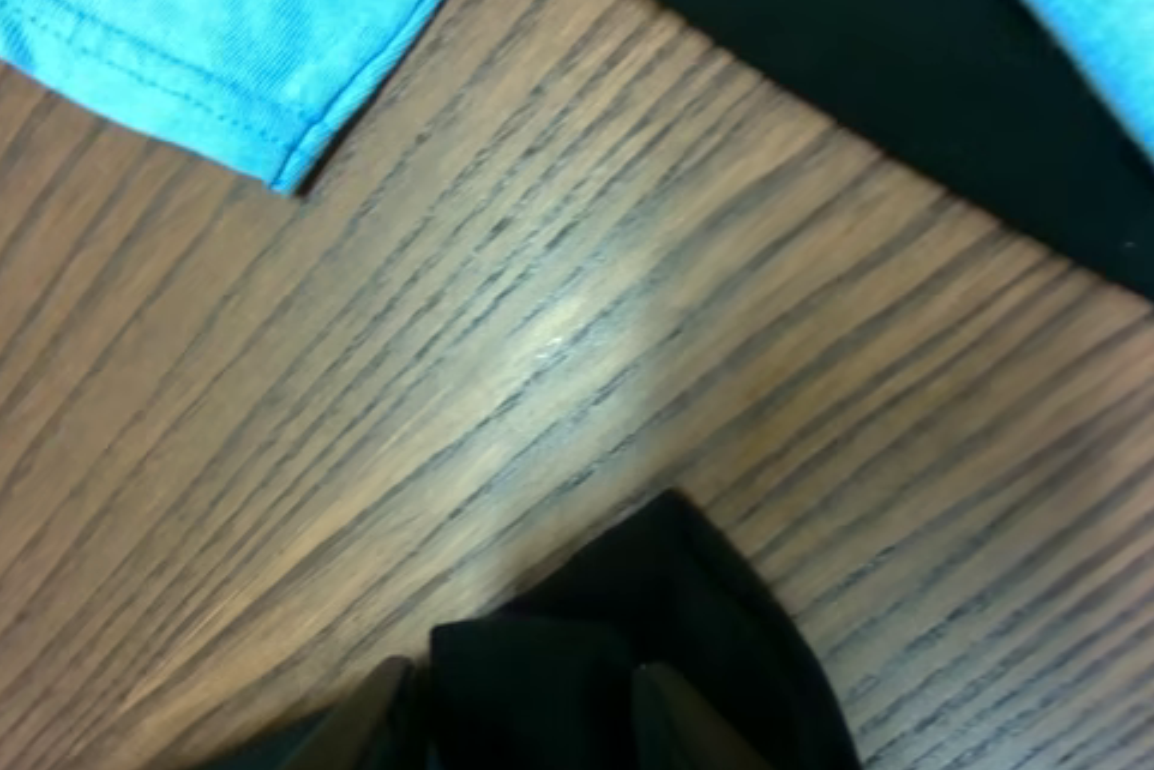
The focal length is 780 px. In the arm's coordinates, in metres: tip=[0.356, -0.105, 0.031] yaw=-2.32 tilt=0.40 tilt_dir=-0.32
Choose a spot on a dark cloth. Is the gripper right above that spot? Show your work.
Dark cloth: pixel (500, 759)
Where the gripper would land: (562, 605)
Error right in the picture ≈ -0.010 m
Error up in the picture ≈ -0.026 m
Picture right, in the arm's axes = (cos(yaw), sin(yaw)) = (cos(-2.32), sin(-2.32)) = (-0.681, -0.732)
Picture up, in the arm's axes = (-sin(yaw), cos(yaw)) = (0.732, -0.681)
Move = error right × picture right + error up × picture up = -0.010 × (-0.681, -0.732) + (-0.026) × (0.732, -0.681) = (-0.012, 0.025) m
Target = tip + move = (0.356, -0.105) + (-0.012, 0.025) = (0.344, -0.080) m
Distance to move = √((-0.012)² + 0.025²) = 0.028 m
Lined up (within 0.02 m)? 0.028 ≥ 0.02, so no
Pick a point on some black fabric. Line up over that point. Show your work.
Black fabric: pixel (932, 68)
Where the gripper would land: (562, 605)
Error right in the picture ≈ 0.053 m
Error up in the picture ≈ 0.085 m
Picture right, in the arm's axes = (cos(yaw), sin(yaw)) = (cos(-2.32), sin(-2.32)) = (-0.681, -0.732)
Picture up, in the arm's axes = (-sin(yaw), cos(yaw)) = (0.732, -0.681)
Move = error right × picture right + error up × picture up = 0.053 × (-0.681, -0.732) + 0.085 × (0.732, -0.681) = (0.026, -0.097) m
Target = tip + move = (0.356, -0.105) + (0.026, -0.097) = (0.382, -0.202) m
Distance to move = √(0.026² + (-0.097)²) = 0.100 m
Lined up to begin with (within 0.02 m)? 0.100 ≥ 0.02, so no
